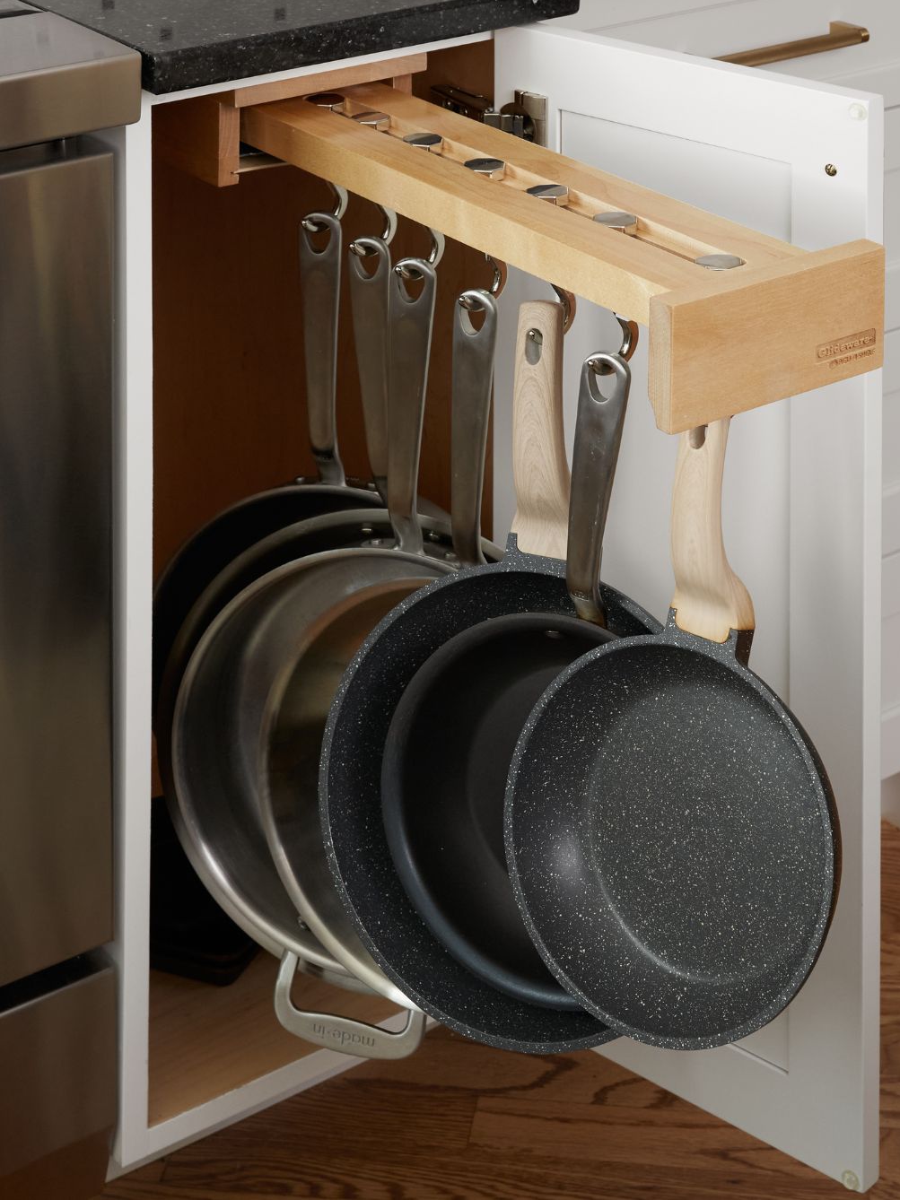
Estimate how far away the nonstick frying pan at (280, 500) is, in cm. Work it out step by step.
Opposite edges: (342, 236), (152, 716)
Actual size ~ 38.5 cm
Size in the image = sqrt((342 - 152)**2 + (716 - 236)**2) = 516 px
Focal length ~ 3720 px
Depth = focal length * actual size / size in the image = 3720 * 38.5 / 516 = 277.6 cm
